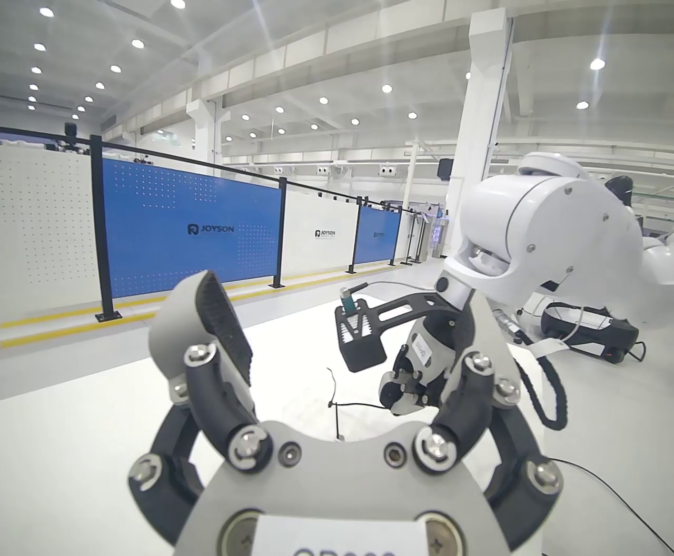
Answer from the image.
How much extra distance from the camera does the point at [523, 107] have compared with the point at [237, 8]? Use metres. about 0.90 meters
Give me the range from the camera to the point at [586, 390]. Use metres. about 1.49 meters
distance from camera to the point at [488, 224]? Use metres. about 0.22 meters
